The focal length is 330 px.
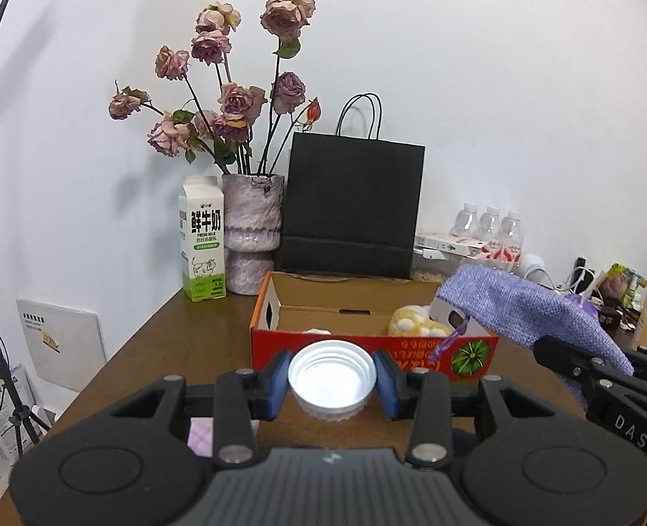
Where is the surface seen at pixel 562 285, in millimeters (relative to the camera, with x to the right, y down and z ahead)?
(676, 56, 762)

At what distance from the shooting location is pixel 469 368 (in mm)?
414

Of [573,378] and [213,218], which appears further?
[213,218]

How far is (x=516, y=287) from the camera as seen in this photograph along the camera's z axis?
18.3 centimetres

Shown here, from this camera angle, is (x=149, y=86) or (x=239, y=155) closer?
(x=239, y=155)

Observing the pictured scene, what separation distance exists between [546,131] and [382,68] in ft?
1.50

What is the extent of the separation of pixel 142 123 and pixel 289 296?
570 mm

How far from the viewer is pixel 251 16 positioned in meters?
0.61

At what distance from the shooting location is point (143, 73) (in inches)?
25.42

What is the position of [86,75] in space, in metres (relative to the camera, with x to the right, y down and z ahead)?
(-0.663, -0.529, 0.633)

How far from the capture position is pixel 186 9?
60.0cm

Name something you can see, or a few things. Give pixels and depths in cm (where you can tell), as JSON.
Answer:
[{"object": "yellow plush toy", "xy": [418, 322], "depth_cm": 47.4}, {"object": "red cardboard box", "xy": [371, 346]}, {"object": "white plastic cap", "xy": [332, 371], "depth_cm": 13.0}]

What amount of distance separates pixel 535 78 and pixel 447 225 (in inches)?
19.04

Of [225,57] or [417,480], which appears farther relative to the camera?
[225,57]

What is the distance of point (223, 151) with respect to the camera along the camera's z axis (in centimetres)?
59.0

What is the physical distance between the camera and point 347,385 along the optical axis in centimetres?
12.5

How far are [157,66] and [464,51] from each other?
0.68 meters

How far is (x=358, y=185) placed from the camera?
61.6 cm
